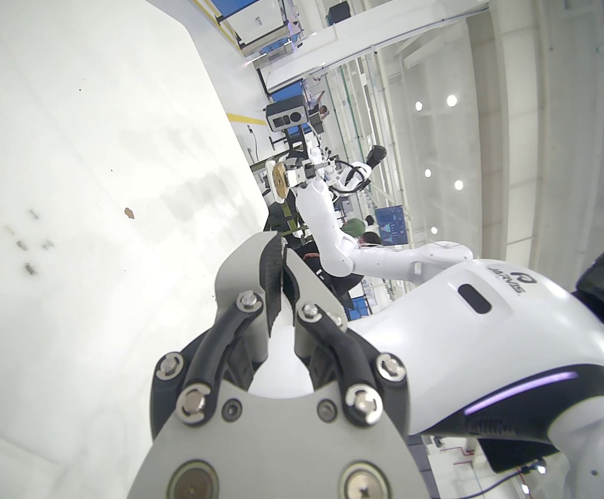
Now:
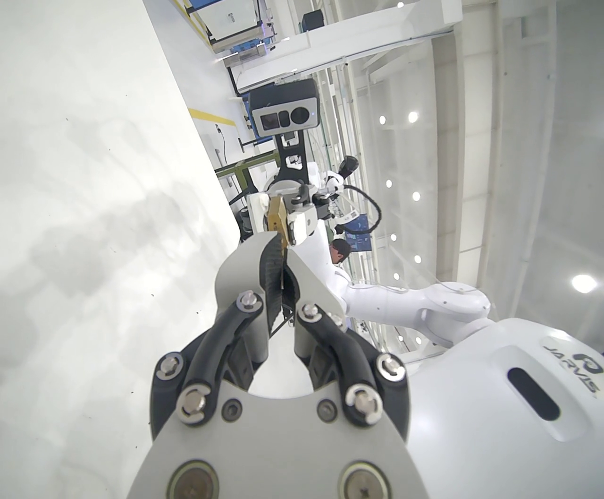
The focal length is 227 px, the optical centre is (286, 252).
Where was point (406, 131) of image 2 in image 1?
[445, 116]
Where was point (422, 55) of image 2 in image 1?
[457, 35]
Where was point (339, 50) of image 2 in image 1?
[368, 39]
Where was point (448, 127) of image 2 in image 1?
[490, 108]
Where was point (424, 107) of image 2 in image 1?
[464, 90]
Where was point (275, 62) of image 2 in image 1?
[303, 58]
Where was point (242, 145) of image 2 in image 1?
[273, 143]
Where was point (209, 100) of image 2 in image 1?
[244, 103]
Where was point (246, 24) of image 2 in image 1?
[272, 25]
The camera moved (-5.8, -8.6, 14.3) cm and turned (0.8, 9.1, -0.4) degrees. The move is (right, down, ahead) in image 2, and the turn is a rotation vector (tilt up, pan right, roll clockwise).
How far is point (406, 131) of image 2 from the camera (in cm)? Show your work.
In image 1: (445, 116)
Lens distortion: too large to triangulate
Depth by eye: about 421.1 cm
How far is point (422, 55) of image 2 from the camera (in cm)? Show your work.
In image 1: (457, 35)
Lens distortion: too large to triangulate
Depth by eye: about 331.7 cm
